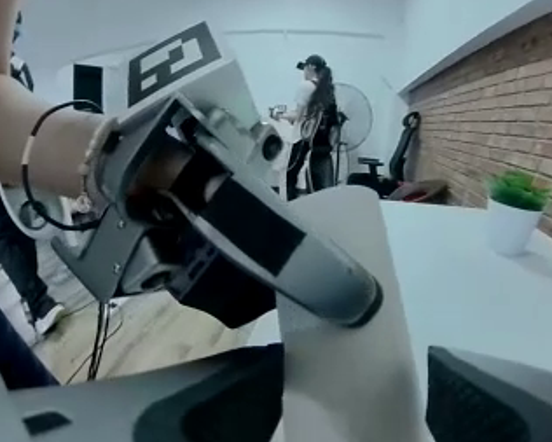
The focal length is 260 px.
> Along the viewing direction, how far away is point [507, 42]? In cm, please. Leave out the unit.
72.5
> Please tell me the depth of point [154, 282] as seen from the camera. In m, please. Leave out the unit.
0.161
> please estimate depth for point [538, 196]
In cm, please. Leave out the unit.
29.5
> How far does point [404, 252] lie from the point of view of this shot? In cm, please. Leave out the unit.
41.1
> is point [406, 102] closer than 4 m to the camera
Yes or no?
Yes
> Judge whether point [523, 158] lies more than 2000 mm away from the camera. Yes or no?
No
